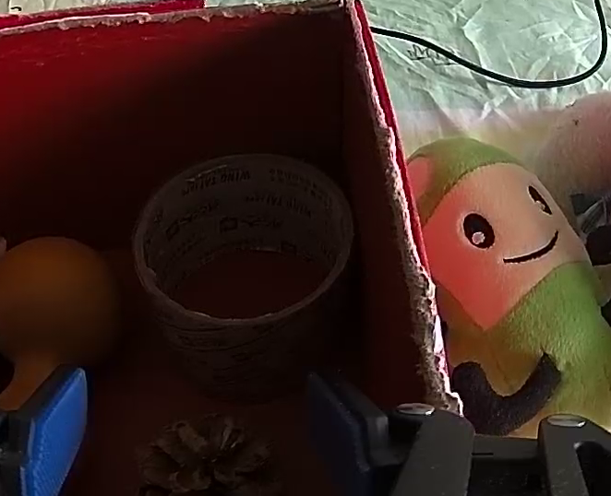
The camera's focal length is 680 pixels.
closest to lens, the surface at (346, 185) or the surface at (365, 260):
the surface at (365, 260)
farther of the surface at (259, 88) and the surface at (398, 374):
the surface at (259, 88)
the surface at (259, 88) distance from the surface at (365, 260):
2.9 in
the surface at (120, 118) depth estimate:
10.0 in
